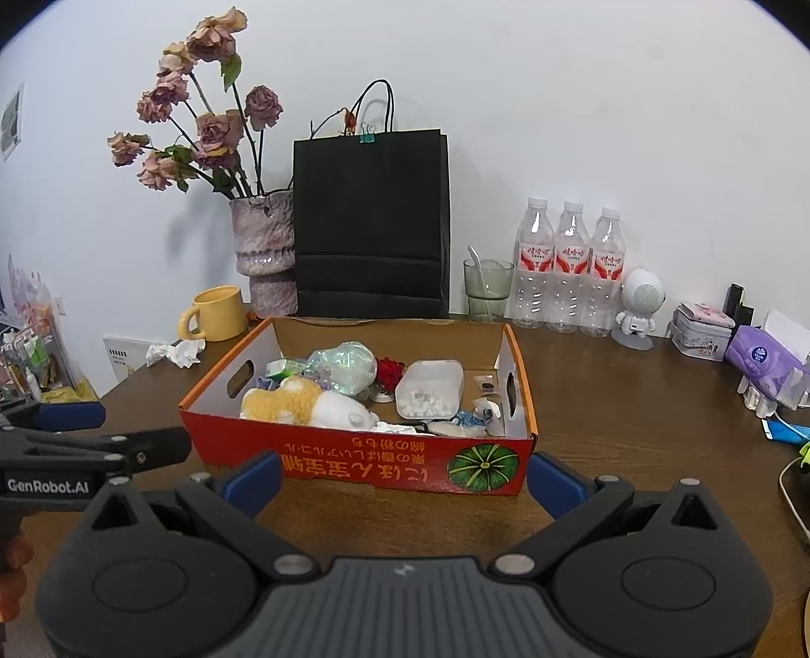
Prompt: Which arrow key, left or right, moves a cursor on this image from the white robot figurine toward the crumpled white tissue?
Response: Left.

Prompt: Where should a robot be, right or left of the white robot figurine, to push it away from the side edge of the picture it's nearest?
Response: Right.

Prompt: Suppose a sheet of paper hides the photo's left half. Would most of the tin near [701, 332] be hidden?
Response: No.

Prompt: If a sideways scanning beam hits the yellow-and-white plush toy after the crumpled white tissue, is it travelling toward the right or left?
Response: Right.

